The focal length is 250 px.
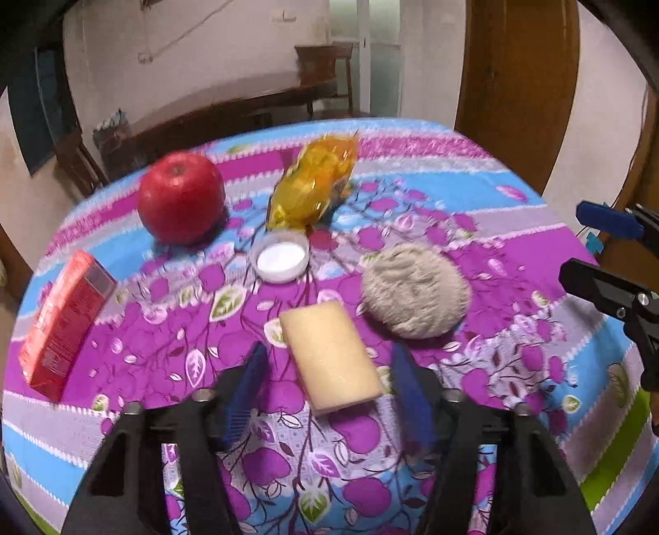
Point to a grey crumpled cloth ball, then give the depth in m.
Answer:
(416, 296), 0.114 m

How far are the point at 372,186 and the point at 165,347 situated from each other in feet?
0.713

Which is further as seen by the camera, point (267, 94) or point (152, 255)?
point (267, 94)

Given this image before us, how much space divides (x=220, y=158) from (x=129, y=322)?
0.248 meters

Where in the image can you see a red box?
(62,321)

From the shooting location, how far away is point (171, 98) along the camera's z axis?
1204mm

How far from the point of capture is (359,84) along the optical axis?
1609mm

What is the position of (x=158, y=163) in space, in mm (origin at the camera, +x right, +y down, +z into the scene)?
(-139, -94, 154)

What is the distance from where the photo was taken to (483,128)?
1.366 metres

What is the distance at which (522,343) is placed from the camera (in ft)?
0.407

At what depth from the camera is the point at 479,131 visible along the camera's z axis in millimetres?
1420

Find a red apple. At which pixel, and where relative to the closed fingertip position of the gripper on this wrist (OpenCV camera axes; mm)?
[181, 202], offset (-106, -91, 22)

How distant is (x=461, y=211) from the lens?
202 millimetres

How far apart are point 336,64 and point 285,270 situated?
6.230 ft

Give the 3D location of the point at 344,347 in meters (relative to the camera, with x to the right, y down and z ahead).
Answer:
(0.006, 0.029, 0.104)

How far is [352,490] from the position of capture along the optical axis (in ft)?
0.281

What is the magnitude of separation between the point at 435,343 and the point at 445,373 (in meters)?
0.018

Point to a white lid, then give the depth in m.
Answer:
[282,256], 0.172 m

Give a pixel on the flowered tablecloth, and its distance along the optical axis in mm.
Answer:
(515, 255), 169 mm

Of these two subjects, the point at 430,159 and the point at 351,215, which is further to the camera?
the point at 430,159

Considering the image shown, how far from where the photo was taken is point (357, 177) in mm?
236

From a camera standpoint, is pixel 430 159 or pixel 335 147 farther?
pixel 430 159

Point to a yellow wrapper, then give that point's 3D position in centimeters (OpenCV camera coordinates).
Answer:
(311, 185), at (-1.3, -6.8, 17.4)
